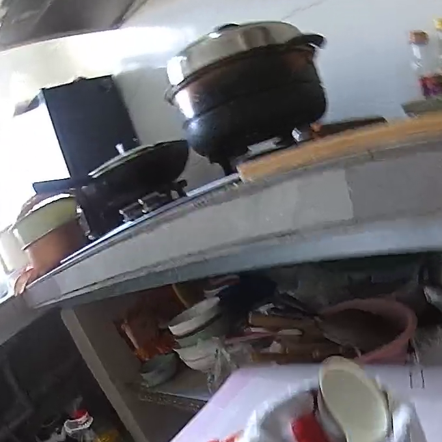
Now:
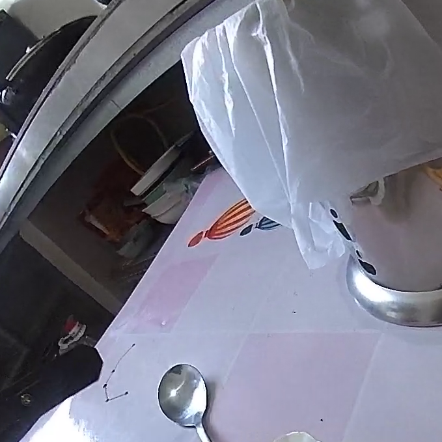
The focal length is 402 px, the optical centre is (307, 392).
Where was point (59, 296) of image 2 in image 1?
[75, 371]
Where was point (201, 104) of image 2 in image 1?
out of view
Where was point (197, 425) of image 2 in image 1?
out of view
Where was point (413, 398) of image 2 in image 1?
out of view
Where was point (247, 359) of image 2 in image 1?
out of view
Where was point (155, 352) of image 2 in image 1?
out of view
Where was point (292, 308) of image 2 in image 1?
out of view
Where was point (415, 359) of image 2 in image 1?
out of view
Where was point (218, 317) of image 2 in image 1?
out of view
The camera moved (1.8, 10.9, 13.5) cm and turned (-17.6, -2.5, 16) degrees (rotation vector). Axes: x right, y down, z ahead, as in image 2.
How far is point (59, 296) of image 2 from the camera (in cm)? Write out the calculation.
Match in image 1: (75, 371)
Lens distortion: too large to triangulate
Estimated depth ≈ 136.6 cm
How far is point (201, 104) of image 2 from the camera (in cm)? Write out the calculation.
Match in image 1: out of view, so can't triangulate
Estimated depth ≈ 12.3 cm
